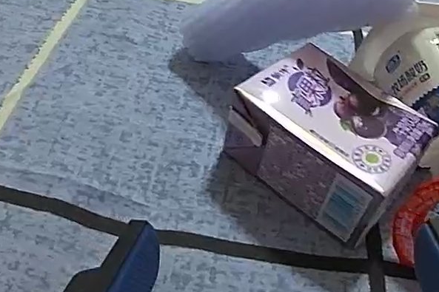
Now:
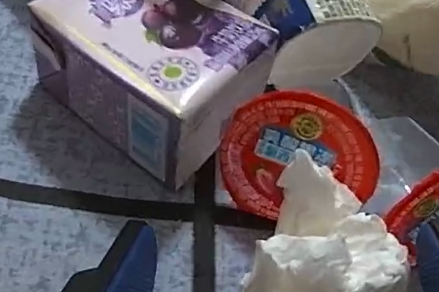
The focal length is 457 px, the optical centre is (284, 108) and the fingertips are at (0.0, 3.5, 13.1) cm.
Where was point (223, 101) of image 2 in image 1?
[402, 181]
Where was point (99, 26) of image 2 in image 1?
[303, 113]
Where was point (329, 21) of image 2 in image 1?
out of view
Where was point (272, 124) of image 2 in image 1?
out of view
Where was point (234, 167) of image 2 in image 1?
[405, 231]
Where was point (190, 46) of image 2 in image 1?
[378, 136]
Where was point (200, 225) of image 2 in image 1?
[374, 276]
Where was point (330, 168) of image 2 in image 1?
out of view
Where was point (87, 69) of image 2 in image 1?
[295, 149]
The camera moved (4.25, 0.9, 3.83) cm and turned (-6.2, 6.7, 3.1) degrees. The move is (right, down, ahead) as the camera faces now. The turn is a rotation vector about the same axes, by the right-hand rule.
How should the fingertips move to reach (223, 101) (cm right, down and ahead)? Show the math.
Same point in image 1: (402, 181)
Lens distortion: small
Corrected for the turn = (402, 181) rotated by (6.2, -6.7, -3.1) degrees = (348, 125)
Disparity in x = 348 − 223 = 125 px
Pixels from centre = 348 − 284 = 64 px
Depth = (focal length × move right − pixels from centre × move ahead) / disparity = (457 × 4.25 − 64 × 3.83) / 125 = (1942.25 − 245.12) / 125 = 1697.13 / 125 = 13.6 cm
Right of the camera = (x − centre x) × depth / focal length = (223 − 284) × 13.6 / 457 = -1.8 cm
Down from the camera = (y − centre y) × depth / focal length = (101 − 108) × 13.6 / 457 = -0.2 cm
From the fingertips = (right, down, depth) − fingertips = (-1.8, -0.2, 13.6) − (0.0, 3.5, 13.1) = (-1.8, -3.7, 0.5) cm
Between the fingers? no
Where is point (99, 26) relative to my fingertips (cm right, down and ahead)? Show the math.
Same point in image 1: (303, 113)
Lens distortion: too large to triangulate
Depth ≈ 12.8 cm
Right of the camera ≈ -5.6 cm
Down from the camera ≈ -2.5 cm
From the fingertips = (right, down, depth) − fingertips = (-5.6, -2.5, 12.8) − (0.0, 3.5, 13.1) = (-5.6, -6.0, -0.3) cm
Between the fingers? no
